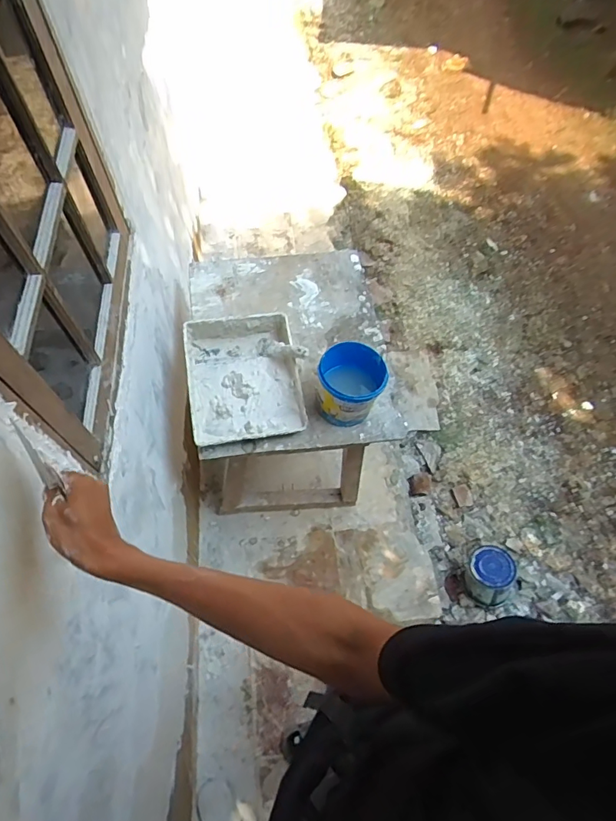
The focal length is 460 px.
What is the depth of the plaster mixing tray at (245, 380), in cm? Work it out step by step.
Edges: (245, 317), (245, 440)
True size ≈ 32.5 cm
Size in the image = 440 − 317 = 123 px
Depth = focal length × true size ÷ size in the image = 460 × 32.5 ÷ 123 = 121.5 cm
